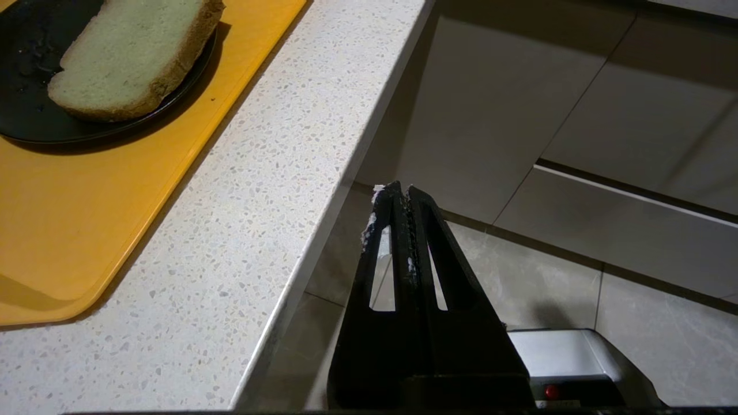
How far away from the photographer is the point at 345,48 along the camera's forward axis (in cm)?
33.7

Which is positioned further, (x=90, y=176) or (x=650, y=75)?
(x=650, y=75)

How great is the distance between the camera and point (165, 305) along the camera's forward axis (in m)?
0.24

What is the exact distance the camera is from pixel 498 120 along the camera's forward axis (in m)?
0.70

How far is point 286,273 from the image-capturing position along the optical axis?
0.820 ft

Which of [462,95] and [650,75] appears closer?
[650,75]

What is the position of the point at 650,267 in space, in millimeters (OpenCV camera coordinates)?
(729, 148, 967)

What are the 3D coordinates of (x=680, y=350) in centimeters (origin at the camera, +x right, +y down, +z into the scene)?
(84.2, 38.0, 100.8)

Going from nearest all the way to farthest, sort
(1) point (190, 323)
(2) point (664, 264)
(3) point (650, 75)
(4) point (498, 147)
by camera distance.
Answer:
(1) point (190, 323) < (3) point (650, 75) < (4) point (498, 147) < (2) point (664, 264)

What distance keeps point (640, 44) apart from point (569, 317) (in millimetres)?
796

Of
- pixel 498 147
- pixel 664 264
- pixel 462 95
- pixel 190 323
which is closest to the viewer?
pixel 190 323

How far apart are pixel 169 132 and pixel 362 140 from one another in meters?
0.15

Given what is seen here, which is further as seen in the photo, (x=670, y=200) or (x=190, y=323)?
(x=670, y=200)

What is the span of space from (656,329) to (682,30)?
0.90 meters

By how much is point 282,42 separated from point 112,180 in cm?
18.2

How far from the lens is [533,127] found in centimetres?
68.1

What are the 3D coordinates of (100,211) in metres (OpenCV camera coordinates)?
(-0.193, 0.001, 0.270)

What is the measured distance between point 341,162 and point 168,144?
135mm

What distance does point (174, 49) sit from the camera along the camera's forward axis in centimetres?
28.9

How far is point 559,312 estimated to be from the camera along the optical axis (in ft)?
3.48

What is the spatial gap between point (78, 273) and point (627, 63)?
652 millimetres

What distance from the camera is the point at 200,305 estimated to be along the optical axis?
9.52 inches

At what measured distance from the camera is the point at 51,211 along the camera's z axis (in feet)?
0.89
